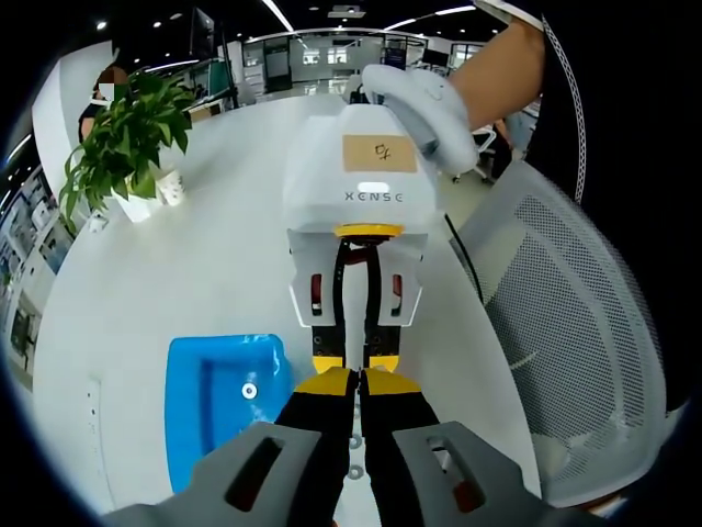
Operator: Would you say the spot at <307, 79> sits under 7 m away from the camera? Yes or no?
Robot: yes
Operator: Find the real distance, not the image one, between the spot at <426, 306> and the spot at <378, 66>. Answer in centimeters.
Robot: approximately 23.9 cm
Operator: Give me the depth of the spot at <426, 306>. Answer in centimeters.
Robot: approximately 25.7 cm
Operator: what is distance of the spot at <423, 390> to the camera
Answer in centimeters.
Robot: approximately 19.6 cm
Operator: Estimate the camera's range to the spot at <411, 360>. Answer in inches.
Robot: approximately 8.5 in
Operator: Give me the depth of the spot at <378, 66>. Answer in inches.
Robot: approximately 2.8 in
